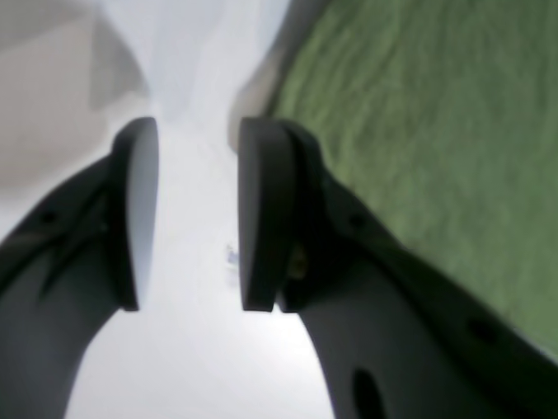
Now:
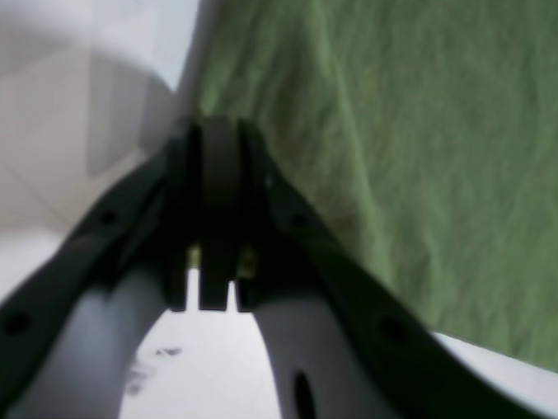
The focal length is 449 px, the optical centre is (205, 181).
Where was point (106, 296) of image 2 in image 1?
on the gripper
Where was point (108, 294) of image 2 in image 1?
on the gripper
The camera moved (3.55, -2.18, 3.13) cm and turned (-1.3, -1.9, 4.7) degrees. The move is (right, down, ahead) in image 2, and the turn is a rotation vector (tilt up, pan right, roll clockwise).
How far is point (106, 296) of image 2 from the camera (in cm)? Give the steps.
Same point in image 1: it moves with the camera, so can't triangulate
Estimated depth: about 7.7 cm
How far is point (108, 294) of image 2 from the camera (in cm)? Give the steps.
Same point in image 1: it moves with the camera, so can't triangulate
Estimated depth: about 7.7 cm
